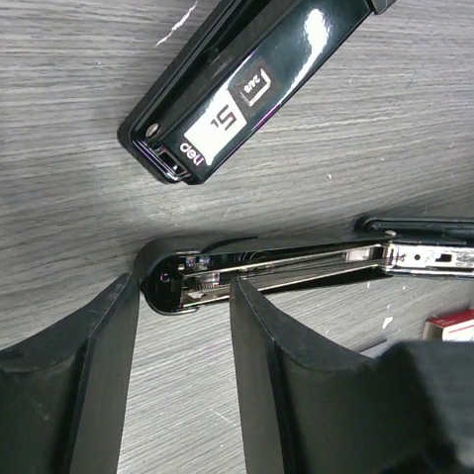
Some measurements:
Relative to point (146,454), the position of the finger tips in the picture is higher.
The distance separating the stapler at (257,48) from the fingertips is 8.5cm.
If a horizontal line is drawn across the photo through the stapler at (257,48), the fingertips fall below it.
